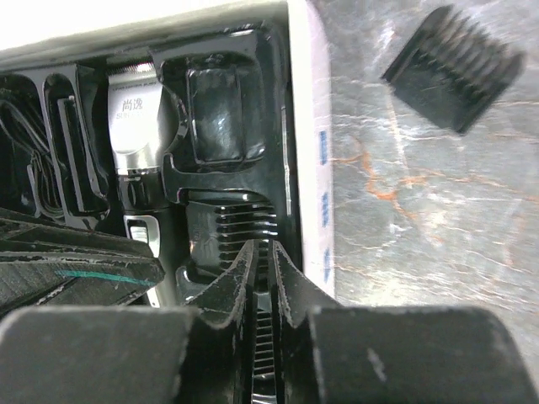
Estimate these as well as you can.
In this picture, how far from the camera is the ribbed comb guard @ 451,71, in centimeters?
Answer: ~15.1 centimeters
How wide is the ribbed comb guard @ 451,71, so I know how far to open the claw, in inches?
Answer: ~1.9 inches
